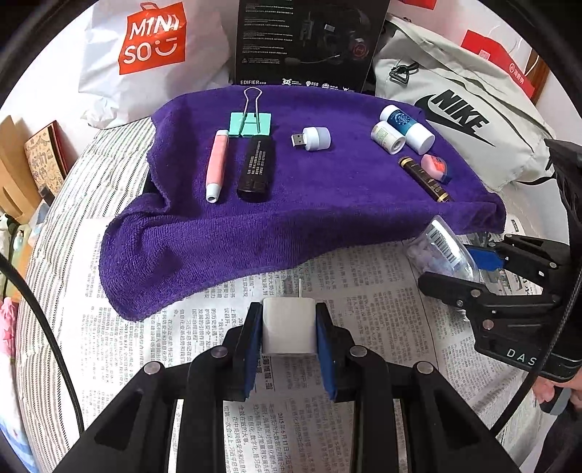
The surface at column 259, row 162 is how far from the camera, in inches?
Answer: 6.6 inches or so.
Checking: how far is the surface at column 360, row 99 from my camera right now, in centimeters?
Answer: The surface at column 360, row 99 sits about 24.0 centimeters away.
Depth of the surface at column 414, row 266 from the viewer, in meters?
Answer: Approximately 0.155 meters.
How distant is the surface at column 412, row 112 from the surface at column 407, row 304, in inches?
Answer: ~11.3 inches
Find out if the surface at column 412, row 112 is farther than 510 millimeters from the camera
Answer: No.
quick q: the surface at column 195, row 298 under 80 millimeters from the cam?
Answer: No.
